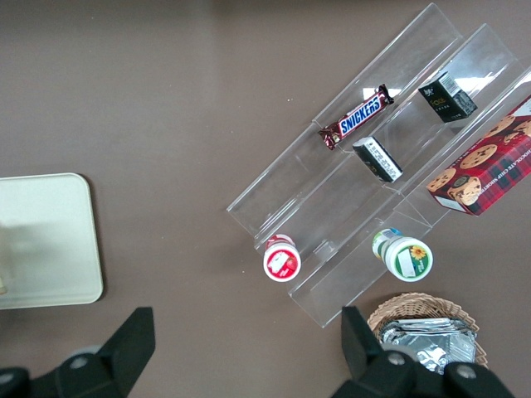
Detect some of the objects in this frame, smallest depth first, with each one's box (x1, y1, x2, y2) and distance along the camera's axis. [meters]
white green cup: [373, 228, 433, 282]; 0.378 m
white red cup: [263, 235, 301, 282]; 0.432 m
small black box: [353, 137, 402, 182]; 0.456 m
small black box: [419, 72, 477, 123]; 0.457 m
chocolate candy bar: [319, 85, 394, 150]; 0.532 m
wicker basket: [368, 293, 488, 367]; 0.621 m
clear plastic tray: [227, 5, 524, 326]; 0.621 m

